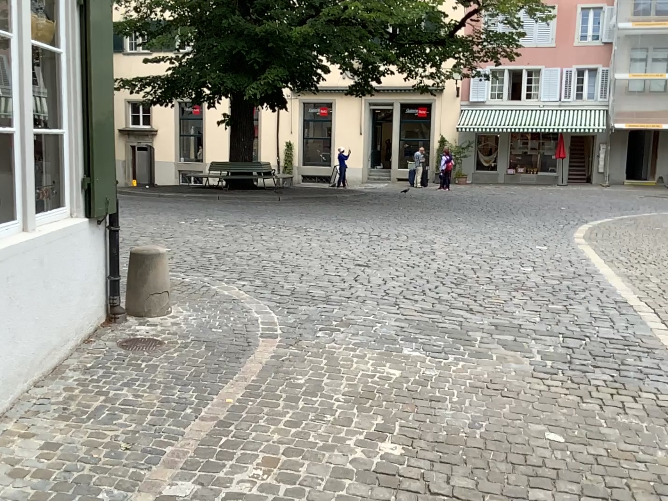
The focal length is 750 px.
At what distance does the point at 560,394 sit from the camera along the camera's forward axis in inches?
176

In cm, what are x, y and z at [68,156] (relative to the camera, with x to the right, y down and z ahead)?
(-159, -57, 441)

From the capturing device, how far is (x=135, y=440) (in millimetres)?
3360

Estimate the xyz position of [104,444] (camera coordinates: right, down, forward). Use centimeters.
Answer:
(-102, 85, 329)

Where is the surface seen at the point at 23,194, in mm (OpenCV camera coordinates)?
(-1641, -294, 3880)

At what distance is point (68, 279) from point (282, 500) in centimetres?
209

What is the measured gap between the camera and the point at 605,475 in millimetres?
3392

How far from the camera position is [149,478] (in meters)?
3.02

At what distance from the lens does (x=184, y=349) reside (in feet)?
15.5

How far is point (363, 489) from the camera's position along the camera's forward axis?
3.08m

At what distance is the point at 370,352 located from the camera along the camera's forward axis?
4.99 meters

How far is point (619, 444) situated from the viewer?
378 cm

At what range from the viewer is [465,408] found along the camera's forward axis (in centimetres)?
412

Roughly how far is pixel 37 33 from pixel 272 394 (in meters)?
2.32
